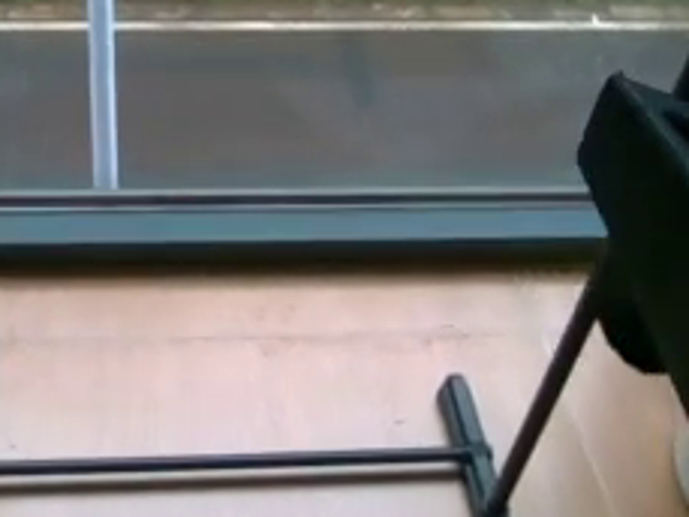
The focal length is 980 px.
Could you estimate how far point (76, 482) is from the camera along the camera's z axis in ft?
3.14

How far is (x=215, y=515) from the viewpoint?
94.8 centimetres

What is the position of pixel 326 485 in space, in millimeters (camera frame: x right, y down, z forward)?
(-22, 219, 995)

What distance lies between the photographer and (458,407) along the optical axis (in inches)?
42.34

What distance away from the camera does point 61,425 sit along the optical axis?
1.00 m

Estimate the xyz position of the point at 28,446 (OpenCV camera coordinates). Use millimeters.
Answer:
(-321, 193, 982)

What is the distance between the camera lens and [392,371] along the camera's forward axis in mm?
1103

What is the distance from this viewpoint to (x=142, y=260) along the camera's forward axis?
1191 mm

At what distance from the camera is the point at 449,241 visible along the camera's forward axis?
1.30m

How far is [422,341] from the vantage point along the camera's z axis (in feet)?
3.75

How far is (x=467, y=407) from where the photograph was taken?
1.07 metres
